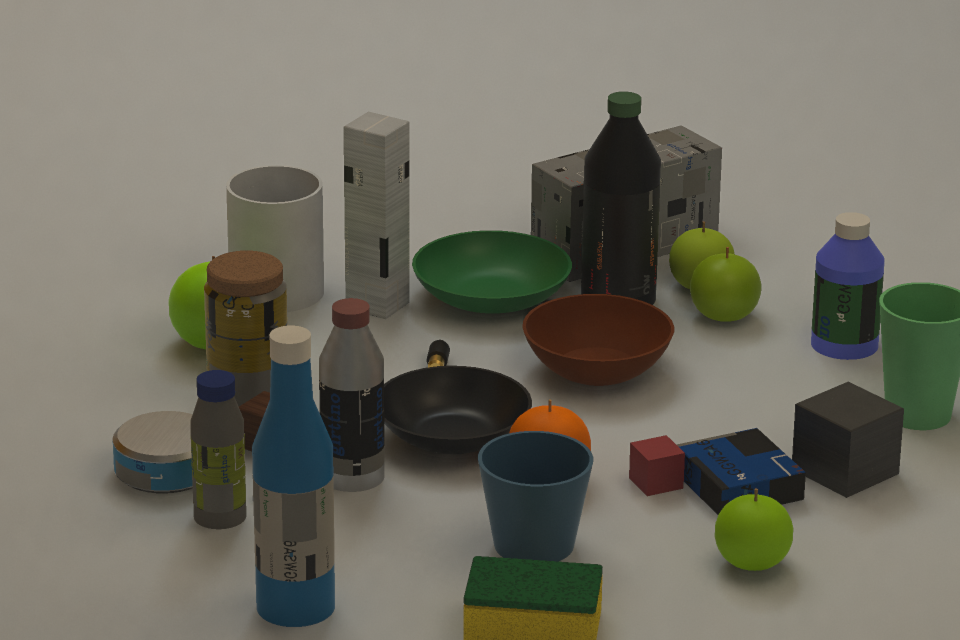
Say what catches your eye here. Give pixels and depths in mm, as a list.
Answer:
- sponge [532,600]: 2311 mm
- bottle [848,291]: 2726 mm

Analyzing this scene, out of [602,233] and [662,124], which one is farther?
[662,124]

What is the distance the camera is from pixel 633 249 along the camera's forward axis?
2.81 m

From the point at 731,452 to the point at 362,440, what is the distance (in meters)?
0.30

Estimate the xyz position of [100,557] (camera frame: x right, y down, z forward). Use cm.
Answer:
(-29.6, 18.6, 243.8)

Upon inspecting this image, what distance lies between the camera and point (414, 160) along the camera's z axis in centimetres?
314.6

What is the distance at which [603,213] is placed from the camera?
2.79m

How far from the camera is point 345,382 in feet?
8.17

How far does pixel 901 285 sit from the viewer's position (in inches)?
104.18

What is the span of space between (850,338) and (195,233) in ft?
2.13

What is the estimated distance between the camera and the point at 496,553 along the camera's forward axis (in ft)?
8.04

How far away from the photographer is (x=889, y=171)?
10.274 ft

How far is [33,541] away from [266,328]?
293 mm

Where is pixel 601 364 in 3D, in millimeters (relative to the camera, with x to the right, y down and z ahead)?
(103, 38, 2658)

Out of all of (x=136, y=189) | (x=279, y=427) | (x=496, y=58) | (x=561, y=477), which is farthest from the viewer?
(x=496, y=58)

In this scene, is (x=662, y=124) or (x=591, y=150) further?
(x=662, y=124)

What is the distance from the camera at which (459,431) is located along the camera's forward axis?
2.62 metres

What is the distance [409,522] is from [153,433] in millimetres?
228
